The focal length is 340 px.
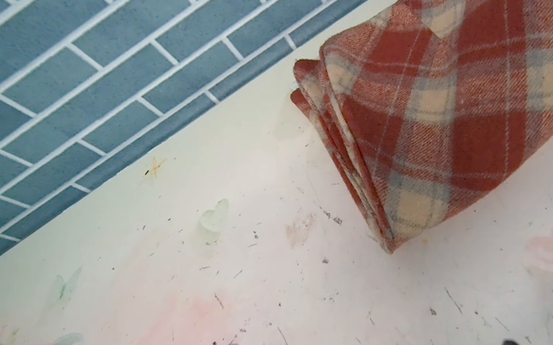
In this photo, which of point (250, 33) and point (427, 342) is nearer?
point (427, 342)

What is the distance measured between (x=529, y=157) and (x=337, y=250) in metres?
0.158

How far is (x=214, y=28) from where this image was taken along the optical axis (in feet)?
1.400

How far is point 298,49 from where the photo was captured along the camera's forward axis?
0.421 meters

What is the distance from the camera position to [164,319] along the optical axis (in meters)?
0.341

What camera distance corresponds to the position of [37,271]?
0.489m

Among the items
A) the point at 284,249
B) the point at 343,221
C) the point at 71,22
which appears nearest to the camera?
the point at 343,221

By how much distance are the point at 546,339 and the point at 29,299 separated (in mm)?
519

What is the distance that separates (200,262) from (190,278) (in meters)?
0.015

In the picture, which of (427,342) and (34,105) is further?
(34,105)

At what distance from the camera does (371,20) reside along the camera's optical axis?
12.36 inches

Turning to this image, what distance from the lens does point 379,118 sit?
0.263 meters

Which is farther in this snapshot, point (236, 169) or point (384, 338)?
point (236, 169)

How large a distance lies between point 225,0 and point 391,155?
0.899 feet

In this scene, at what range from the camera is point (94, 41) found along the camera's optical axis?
16.41 inches

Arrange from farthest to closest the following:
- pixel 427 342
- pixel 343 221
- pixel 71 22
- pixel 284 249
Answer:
pixel 71 22 → pixel 284 249 → pixel 343 221 → pixel 427 342

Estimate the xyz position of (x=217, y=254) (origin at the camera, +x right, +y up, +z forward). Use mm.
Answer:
(-50, -71, 343)

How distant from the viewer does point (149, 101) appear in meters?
0.478

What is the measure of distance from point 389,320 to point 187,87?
1.201ft

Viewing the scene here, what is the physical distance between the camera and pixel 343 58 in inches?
11.83

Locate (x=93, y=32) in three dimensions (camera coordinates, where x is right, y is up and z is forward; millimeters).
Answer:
(-180, 136, 410)

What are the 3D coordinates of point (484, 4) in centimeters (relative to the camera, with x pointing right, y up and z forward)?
(16.3, 12.5, 23.5)

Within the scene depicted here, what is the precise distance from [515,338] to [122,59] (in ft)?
1.481
